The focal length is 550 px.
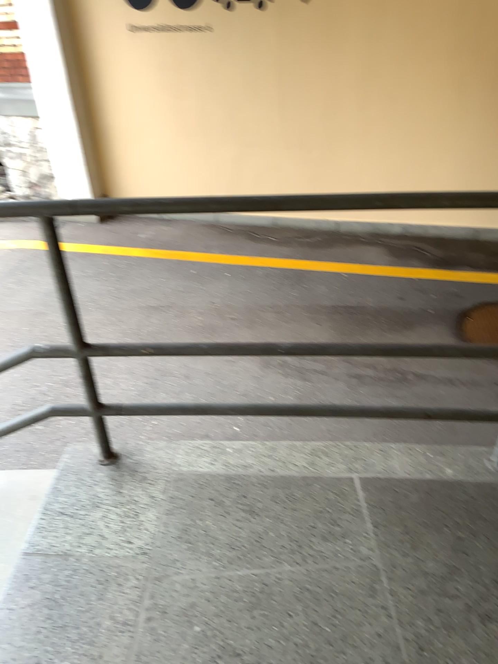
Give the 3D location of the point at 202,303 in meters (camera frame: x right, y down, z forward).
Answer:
(-0.37, -0.17, 4.46)

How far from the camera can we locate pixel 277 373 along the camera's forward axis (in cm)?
370

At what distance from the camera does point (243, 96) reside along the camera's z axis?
498cm

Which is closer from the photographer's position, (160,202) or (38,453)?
(160,202)

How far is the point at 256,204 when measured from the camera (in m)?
1.39

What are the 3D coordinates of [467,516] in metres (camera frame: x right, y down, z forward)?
(0.67, 0.58, 1.67)

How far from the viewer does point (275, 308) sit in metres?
4.36

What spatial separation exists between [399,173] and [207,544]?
418 cm

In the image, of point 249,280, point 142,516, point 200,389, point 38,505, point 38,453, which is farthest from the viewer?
point 249,280

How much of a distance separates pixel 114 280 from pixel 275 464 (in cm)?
346

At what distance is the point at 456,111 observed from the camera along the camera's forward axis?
14.9 feet

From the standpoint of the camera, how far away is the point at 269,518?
5.54 feet

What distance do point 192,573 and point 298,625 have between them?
1.07 ft

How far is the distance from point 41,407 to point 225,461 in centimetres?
190

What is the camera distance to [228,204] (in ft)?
4.50

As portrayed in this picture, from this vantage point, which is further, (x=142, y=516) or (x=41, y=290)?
(x=41, y=290)

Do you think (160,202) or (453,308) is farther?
(453,308)

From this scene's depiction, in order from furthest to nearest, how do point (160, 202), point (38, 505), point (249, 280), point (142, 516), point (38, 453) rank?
point (249, 280)
point (38, 453)
point (38, 505)
point (142, 516)
point (160, 202)

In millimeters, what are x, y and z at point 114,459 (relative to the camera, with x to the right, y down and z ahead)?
(-467, 469, 1917)

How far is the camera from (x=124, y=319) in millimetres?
4211

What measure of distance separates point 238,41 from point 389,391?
3.31 m

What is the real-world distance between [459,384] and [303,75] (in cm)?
291

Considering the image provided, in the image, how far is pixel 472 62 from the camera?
4293 millimetres
